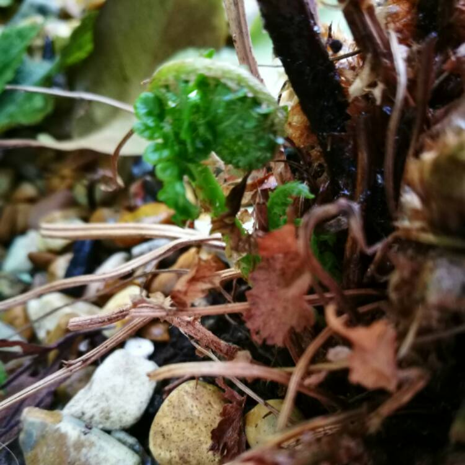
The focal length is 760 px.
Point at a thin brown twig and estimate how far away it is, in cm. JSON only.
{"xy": [229, 372], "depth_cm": 16.0}
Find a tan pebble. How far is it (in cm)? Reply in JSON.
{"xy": [265, 421], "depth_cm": 19.3}
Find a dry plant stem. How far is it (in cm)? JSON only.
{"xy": [194, 312], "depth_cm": 17.9}
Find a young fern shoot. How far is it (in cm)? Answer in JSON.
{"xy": [204, 129], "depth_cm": 16.8}
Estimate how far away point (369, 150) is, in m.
0.177
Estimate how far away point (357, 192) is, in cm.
18.1
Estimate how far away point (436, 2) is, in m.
0.179
